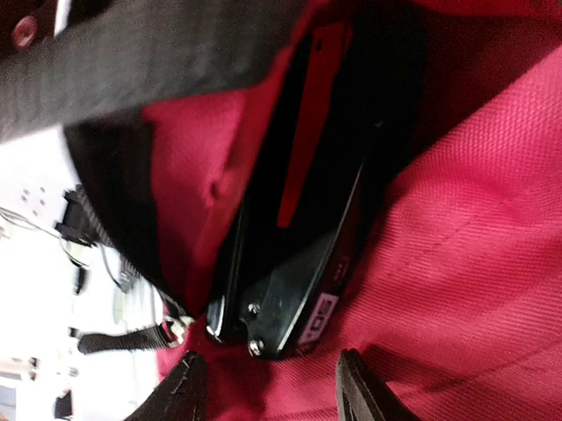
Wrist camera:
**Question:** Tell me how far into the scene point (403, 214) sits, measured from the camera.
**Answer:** I'd estimate 3.5 inches.

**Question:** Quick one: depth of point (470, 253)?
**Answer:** Its depth is about 2.9 inches.

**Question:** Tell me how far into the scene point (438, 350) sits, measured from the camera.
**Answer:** Depth: 3.0 inches.

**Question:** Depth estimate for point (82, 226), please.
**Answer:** About 15.7 inches.

